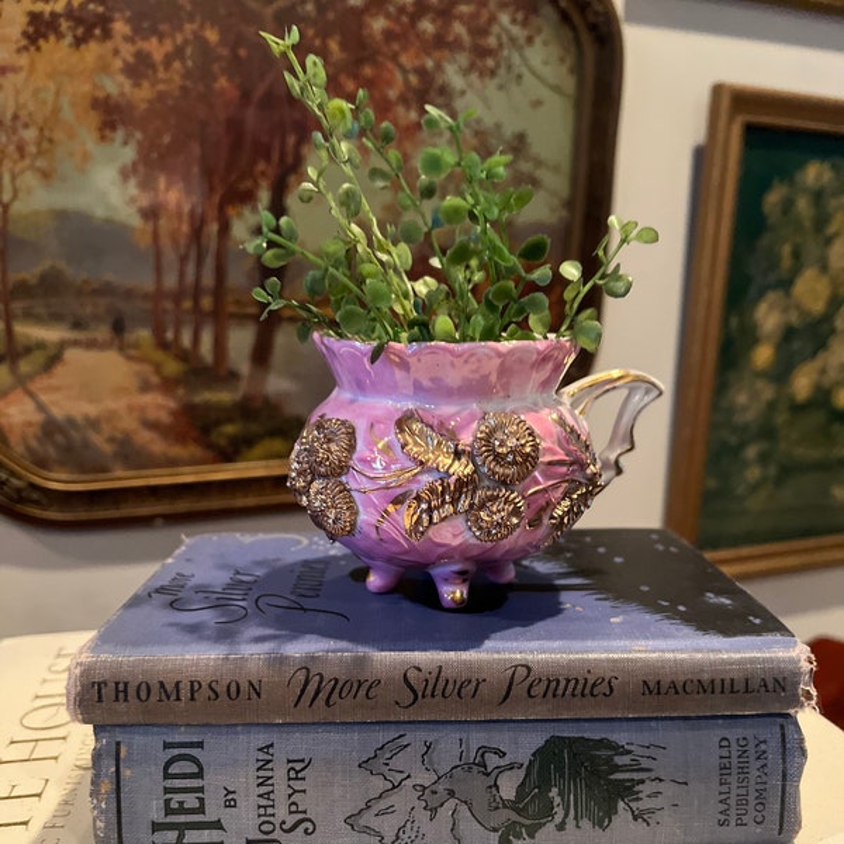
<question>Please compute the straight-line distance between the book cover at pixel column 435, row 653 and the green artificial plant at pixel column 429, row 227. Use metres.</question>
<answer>0.123</answer>
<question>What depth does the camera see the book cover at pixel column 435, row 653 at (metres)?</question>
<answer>0.333</answer>
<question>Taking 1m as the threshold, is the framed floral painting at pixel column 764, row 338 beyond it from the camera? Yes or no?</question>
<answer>no</answer>
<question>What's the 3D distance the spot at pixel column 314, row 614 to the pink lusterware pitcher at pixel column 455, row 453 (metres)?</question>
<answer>0.070</answer>
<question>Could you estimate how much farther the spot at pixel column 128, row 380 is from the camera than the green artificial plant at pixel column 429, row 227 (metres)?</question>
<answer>0.102</answer>
